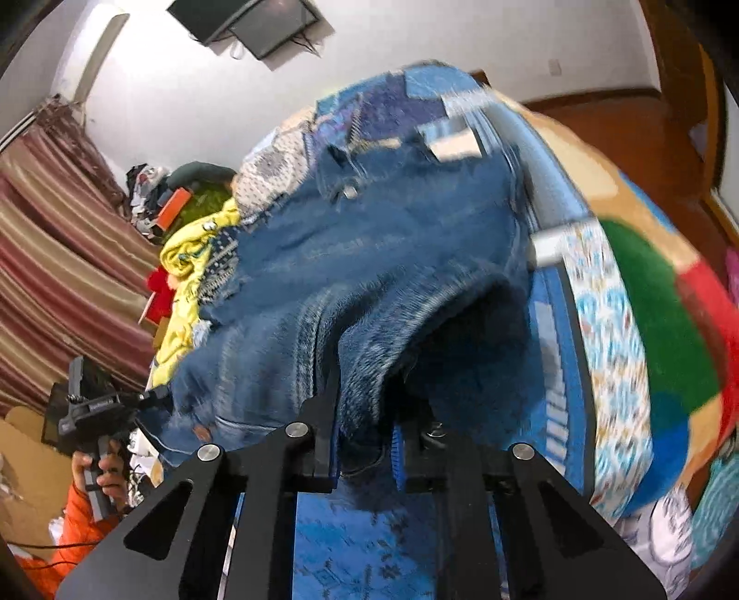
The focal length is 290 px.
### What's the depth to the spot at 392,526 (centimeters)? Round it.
12 centimeters

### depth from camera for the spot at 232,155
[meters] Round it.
1.57 meters

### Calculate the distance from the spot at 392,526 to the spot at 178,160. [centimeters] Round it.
227 centimeters

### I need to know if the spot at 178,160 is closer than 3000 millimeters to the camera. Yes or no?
yes

